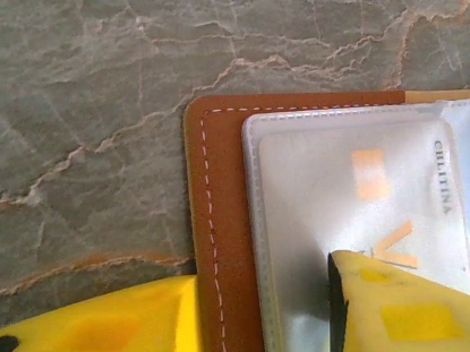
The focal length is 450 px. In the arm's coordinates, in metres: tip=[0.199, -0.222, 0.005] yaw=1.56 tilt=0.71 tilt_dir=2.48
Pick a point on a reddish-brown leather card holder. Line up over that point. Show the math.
Reddish-brown leather card holder: at (215, 214)
Where the gripper would land: (266, 279)
Offset right in the image ≈ -0.011 m
Offset up in the image ≈ 0.015 m
Image right, in the arm's axes = (cos(yaw), sin(yaw)) = (cos(1.56), sin(1.56)) = (0.011, 1.000)
Image up, in the arm's axes = (-sin(yaw), cos(yaw)) = (-1.000, 0.011)
Move = offset right · image right + offset up · image up = -0.011 · (0.011, 1.000) + 0.015 · (-1.000, 0.011) = (-0.015, -0.011) m
Target = tip + move = (0.199, -0.222) + (-0.015, -0.011) = (0.184, -0.233) m
Length of the move = √((-0.015)² + (-0.011)²) = 0.019 m
Already lined up (within 0.02 m)? 0.019 < 0.02, so yes
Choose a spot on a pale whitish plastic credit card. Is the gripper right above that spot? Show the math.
Pale whitish plastic credit card: at (357, 192)
Where the gripper would land: (266, 279)
Offset right in the image ≈ 0.022 m
Offset up in the image ≈ 0.017 m
Image right, in the arm's axes = (cos(yaw), sin(yaw)) = (cos(1.56), sin(1.56)) = (0.011, 1.000)
Image up, in the arm's axes = (-sin(yaw), cos(yaw)) = (-1.000, 0.011)
Move = offset right · image right + offset up · image up = 0.022 · (0.011, 1.000) + 0.017 · (-1.000, 0.011) = (-0.017, 0.022) m
Target = tip + move = (0.199, -0.222) + (-0.017, 0.022) = (0.182, -0.200) m
Length of the move = √((-0.017)² + 0.022²) = 0.028 m
Lined up (within 0.02 m)? 0.028 ≥ 0.02, so no
